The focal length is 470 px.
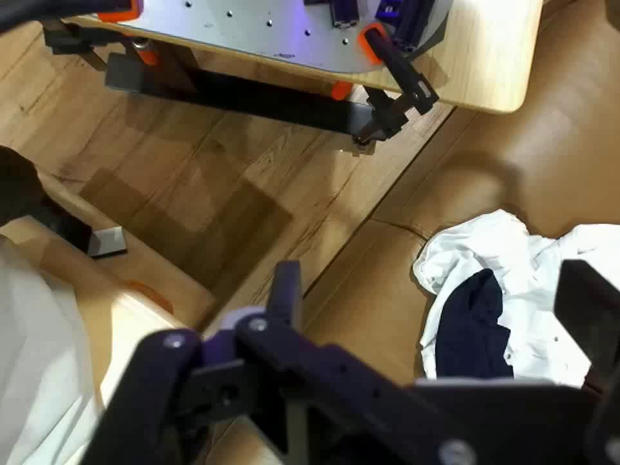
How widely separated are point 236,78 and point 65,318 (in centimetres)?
78.9

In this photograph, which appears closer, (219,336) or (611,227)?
(219,336)

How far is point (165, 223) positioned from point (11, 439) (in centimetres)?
74.3

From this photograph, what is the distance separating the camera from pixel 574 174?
2.718 feet

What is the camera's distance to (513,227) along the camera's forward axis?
784mm

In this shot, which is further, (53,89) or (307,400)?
(53,89)

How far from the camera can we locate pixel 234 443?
0.862 m

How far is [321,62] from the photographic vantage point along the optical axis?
1.905ft

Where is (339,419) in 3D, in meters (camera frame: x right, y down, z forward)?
(0.005, 0.033, 0.082)

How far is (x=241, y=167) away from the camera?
1312 millimetres

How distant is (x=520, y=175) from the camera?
0.821 meters

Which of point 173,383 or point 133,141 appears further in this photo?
point 133,141

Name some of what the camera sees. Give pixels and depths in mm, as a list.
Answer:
- white garment (508, 245): 786 mm
- navy cloth (473, 330): 729 mm

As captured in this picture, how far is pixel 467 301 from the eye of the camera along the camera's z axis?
75.2 centimetres

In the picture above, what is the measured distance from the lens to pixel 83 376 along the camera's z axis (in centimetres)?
71.5

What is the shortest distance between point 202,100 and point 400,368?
85.4 cm

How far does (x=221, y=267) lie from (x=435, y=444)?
4.191 ft

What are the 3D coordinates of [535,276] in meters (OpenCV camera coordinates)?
(0.387, 0.075, 0.789)
